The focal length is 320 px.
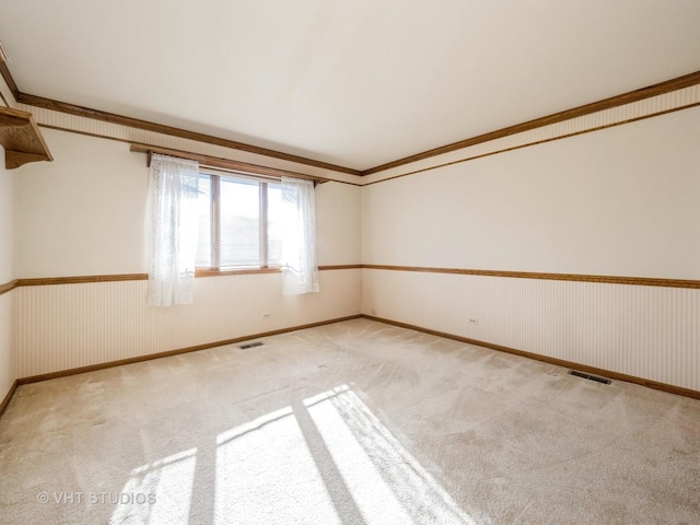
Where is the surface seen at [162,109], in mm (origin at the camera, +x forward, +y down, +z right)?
(3121, -1488, -1829)

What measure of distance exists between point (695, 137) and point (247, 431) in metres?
4.10

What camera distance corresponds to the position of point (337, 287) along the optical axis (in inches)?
207

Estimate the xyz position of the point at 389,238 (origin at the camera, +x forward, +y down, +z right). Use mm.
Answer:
(5137, -377, 641)

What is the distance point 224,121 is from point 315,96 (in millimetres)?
1161

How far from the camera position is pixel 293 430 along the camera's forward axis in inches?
84.1

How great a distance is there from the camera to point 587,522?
140 centimetres

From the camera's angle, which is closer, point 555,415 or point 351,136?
point 555,415

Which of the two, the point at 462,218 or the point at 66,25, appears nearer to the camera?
the point at 66,25

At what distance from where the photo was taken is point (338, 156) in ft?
15.4

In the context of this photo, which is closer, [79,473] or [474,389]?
[79,473]

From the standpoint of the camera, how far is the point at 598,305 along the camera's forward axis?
3.08 metres

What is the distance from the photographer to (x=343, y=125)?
3525mm

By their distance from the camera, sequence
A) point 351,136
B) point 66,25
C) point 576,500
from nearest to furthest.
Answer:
point 576,500, point 66,25, point 351,136

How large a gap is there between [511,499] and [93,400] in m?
2.99

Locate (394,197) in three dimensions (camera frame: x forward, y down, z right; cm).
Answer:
(504, -103, 70)

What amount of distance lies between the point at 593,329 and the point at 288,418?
2965mm

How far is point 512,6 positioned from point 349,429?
2784 mm

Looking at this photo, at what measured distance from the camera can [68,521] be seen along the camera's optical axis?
1405 mm

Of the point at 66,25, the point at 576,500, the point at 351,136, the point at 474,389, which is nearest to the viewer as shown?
the point at 576,500

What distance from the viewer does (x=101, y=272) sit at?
3.21 metres

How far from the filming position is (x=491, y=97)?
115 inches

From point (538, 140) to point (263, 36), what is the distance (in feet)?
9.59
